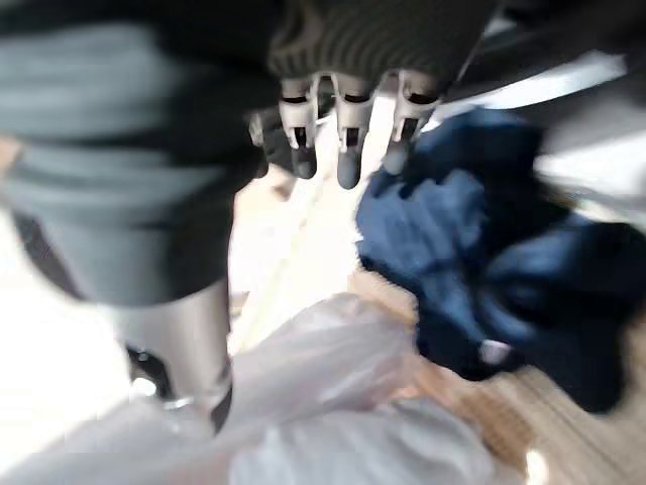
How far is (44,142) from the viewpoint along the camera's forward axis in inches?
1.92

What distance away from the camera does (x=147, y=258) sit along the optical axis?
0.06 m

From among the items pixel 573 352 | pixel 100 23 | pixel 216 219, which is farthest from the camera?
pixel 573 352

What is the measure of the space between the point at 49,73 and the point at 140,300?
0.04 metres

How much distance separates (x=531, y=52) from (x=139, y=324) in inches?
11.91

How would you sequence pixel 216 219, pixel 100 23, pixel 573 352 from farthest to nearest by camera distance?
pixel 573 352, pixel 216 219, pixel 100 23

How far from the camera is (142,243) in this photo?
0.06m

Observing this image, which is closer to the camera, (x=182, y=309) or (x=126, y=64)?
(x=126, y=64)

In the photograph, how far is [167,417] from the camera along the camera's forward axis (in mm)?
92

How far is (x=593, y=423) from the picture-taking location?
23.2cm

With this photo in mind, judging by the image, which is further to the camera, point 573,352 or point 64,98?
point 573,352

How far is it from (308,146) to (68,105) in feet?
0.40

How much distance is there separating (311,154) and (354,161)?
0.073 ft

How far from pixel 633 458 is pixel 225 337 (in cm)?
30.3

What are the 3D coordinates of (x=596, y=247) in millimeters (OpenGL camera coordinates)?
(138, 5, -152)

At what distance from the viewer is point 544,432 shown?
0.25 m

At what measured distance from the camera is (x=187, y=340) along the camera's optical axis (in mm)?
78

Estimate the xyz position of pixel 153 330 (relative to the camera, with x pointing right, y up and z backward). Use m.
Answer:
(-0.036, -0.017, -0.075)

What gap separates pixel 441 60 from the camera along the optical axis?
0.07 meters

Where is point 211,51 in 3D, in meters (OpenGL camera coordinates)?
(-0.014, 0.030, -0.046)

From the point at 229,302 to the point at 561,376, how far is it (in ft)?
0.54

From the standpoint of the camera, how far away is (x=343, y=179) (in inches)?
6.68

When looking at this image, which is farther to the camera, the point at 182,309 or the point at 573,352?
the point at 573,352
